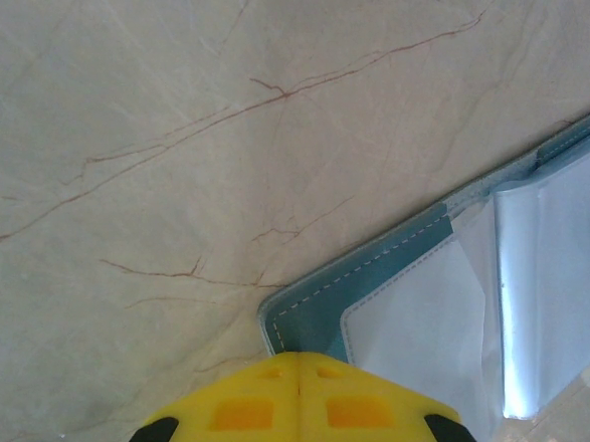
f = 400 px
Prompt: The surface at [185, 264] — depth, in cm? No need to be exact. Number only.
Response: 8

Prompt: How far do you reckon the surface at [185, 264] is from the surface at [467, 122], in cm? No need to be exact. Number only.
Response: 8

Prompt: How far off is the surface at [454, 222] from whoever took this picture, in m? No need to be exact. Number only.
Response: 0.11

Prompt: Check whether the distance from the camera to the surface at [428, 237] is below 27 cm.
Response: Yes.

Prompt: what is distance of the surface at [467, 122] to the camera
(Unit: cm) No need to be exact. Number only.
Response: 11

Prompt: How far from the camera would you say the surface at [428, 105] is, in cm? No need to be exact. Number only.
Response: 10

